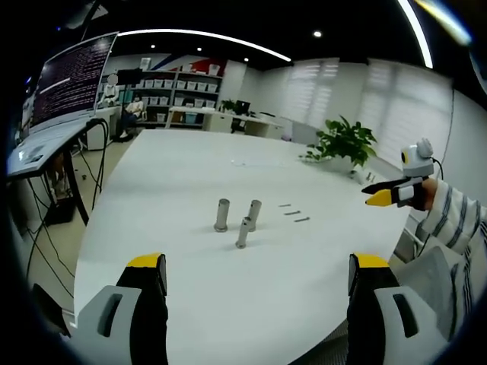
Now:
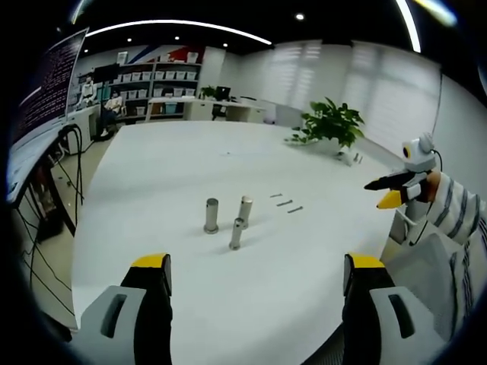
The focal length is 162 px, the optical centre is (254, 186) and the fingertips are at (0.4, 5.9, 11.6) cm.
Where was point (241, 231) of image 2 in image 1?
[248, 232]
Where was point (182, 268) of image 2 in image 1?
[187, 262]
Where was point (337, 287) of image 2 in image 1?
[340, 292]
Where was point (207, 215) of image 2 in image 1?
[218, 214]
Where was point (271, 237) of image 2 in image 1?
[276, 241]
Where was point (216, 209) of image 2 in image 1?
[227, 209]
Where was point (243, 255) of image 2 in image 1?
[249, 254]
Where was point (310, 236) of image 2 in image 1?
[315, 244]
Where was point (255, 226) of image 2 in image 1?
[262, 230]
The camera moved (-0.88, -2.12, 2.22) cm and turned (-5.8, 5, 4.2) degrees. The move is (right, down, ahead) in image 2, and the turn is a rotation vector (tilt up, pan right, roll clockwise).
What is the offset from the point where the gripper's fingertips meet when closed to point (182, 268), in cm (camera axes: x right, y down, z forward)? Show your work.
Same point in image 1: (187, 262)
Lens distortion: too large to triangulate
Depth by eye: about 19.7 cm
Right of the camera: about -10.6 cm
Down from the camera: about 12.1 cm
Offset = (right, down, depth) - fingertips = (-10.6, 12.1, 19.7) - (0.4, 5.9, 11.6) = (-11.0, 6.2, 8.1) cm
Between the fingers? no
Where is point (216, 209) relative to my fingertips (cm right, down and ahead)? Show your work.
Same point in image 1: (227, 209)
Lens distortion: small
Without the rotation = (227, 209) rotated by (5.8, -5, -4.2) degrees = (214, 195)
Disparity in y = 195 - 209 = -14 px
Pixels from centre = 195 - 186 = 9 px
Depth = (focal length * move down - pixels from centre * move ahead) / disparity = (162 * (-2.12) - 9 * 2.22) / (-14) = (-343.44 - 19.98) / (-14) = -363.42 / (-14) = 26.0 cm
Right of the camera: about -6.2 cm
Down from the camera: about 3.8 cm
Offset = (right, down, depth) - fingertips = (-6.2, 3.8, 26.0) - (0.4, 5.9, 11.6) = (-6.6, -2.1, 14.4) cm
Between the fingers? no
